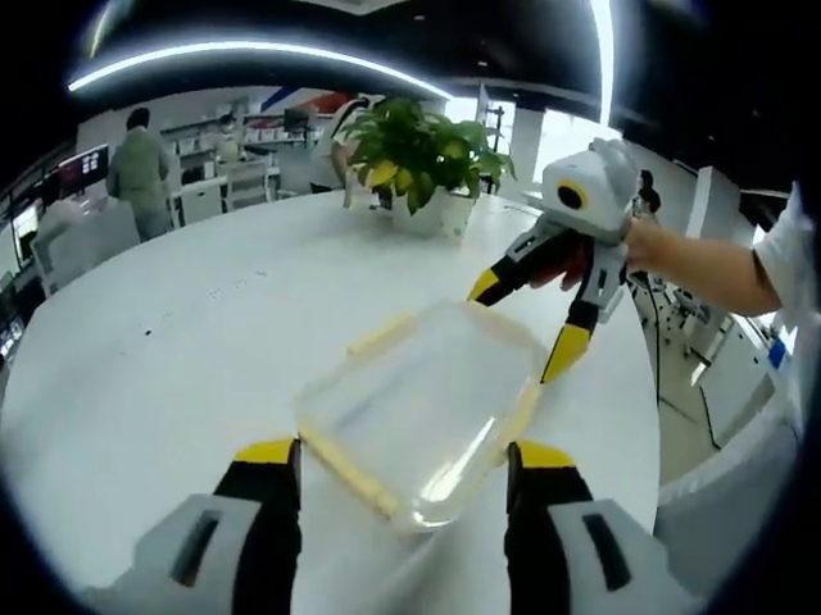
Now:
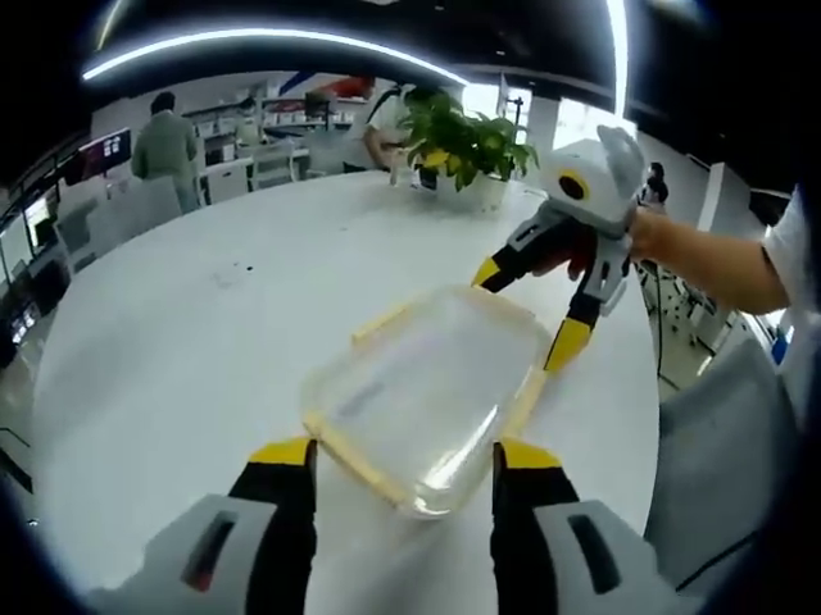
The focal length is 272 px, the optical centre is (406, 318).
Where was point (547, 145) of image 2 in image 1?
[530, 157]
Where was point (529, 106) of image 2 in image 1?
[512, 119]
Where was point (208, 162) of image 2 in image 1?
[185, 180]
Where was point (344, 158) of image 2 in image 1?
[311, 177]
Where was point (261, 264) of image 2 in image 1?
[163, 326]
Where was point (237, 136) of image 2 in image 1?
[217, 153]
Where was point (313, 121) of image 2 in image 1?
[294, 137]
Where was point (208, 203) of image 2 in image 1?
[182, 224]
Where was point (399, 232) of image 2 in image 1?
[327, 274]
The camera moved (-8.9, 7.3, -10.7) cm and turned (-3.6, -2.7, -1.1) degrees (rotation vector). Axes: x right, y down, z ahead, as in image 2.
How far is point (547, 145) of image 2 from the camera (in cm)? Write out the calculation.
Same point in image 1: (530, 157)
Lens distortion: too large to triangulate
Depth ≈ 377.9 cm
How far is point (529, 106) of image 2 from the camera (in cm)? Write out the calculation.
Same point in image 1: (512, 119)
Lens distortion: too large to triangulate
Depth ≈ 354.8 cm
